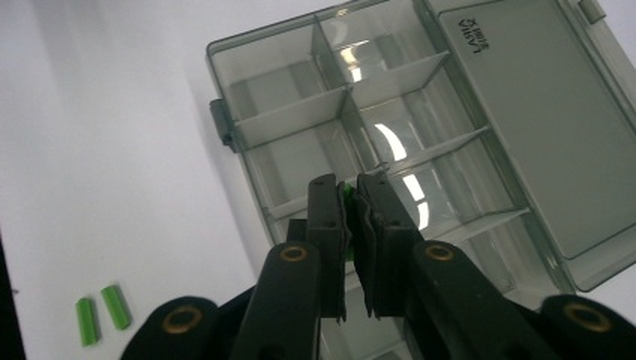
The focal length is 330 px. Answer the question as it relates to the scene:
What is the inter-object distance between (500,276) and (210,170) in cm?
19.3

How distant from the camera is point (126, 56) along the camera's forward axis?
21.7cm

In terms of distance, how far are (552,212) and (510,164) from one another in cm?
6.2

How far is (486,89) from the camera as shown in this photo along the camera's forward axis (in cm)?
21.8

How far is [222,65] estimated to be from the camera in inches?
7.56

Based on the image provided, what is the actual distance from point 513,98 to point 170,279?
25.2 cm

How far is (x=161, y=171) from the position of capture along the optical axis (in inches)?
7.96

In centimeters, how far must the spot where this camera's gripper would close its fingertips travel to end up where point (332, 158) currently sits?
10.0

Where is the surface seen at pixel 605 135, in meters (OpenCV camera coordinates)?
(0.199, -0.030, 0.223)

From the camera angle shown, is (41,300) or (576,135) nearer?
(41,300)

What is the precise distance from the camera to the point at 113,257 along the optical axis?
0.190 m

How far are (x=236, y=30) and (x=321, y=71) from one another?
0.222 feet

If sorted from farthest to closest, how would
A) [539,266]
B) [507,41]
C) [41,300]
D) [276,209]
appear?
1. [507,41]
2. [539,266]
3. [41,300]
4. [276,209]

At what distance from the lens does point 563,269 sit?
0.166m

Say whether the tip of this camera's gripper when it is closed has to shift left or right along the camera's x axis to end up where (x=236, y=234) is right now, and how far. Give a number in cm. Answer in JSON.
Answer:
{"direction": "left", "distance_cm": 5.8}

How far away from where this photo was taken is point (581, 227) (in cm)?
20.2

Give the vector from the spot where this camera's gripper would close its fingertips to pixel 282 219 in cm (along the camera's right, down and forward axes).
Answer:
(-2.9, 1.7, 8.1)

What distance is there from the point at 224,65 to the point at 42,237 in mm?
147

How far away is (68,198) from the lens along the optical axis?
195 millimetres

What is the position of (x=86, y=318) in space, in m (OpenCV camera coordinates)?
(-0.127, 0.077, 0.178)

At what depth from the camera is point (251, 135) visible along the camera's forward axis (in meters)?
0.188

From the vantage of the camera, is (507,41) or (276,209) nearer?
(276,209)

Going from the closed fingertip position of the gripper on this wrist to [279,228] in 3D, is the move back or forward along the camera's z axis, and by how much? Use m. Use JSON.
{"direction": "forward", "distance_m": 0.080}

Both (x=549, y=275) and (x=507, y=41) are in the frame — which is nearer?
(x=549, y=275)

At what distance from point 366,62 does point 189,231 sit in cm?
16.1

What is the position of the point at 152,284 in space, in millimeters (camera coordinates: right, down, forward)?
(-96, 61, 188)

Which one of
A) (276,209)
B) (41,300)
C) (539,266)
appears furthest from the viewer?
(539,266)
